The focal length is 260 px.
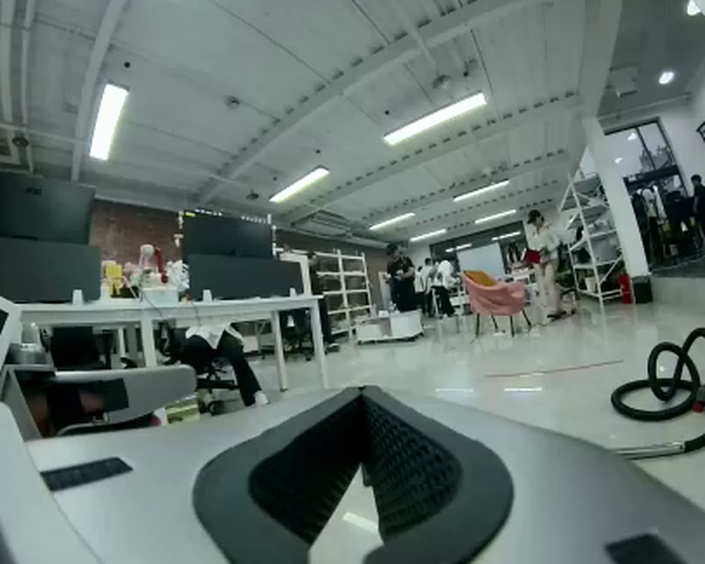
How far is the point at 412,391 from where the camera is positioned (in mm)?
1745

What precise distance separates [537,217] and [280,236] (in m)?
4.81

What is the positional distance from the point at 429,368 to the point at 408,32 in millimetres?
2952

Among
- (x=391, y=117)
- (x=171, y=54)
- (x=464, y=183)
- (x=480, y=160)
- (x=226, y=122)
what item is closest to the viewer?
(x=171, y=54)

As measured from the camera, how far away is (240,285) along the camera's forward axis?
58.32 inches

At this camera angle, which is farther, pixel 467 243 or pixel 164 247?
pixel 467 243

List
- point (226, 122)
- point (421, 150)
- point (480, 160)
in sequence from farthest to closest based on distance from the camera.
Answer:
point (480, 160) > point (421, 150) > point (226, 122)

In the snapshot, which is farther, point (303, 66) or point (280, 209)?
point (280, 209)

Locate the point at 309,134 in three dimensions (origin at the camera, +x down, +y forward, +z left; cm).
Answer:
(-195.6, 314.2, 58.4)

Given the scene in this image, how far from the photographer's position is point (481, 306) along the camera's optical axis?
10.065 ft

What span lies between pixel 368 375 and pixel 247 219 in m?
1.68

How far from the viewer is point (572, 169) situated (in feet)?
13.48

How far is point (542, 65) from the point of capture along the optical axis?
2.00 m

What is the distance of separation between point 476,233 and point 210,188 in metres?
5.20

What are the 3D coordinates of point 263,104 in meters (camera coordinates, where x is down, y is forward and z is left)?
(-1.968, 2.482, 1.028)

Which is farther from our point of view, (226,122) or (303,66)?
(226,122)

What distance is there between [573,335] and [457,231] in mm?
3651

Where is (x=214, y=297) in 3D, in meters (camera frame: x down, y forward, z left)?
(0.093, 1.345, 0.753)

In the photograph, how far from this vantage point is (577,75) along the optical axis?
2050mm

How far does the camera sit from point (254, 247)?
169.7 centimetres

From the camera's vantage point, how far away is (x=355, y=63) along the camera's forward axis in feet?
6.81

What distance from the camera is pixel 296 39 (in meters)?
1.73

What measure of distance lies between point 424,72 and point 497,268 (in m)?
3.99
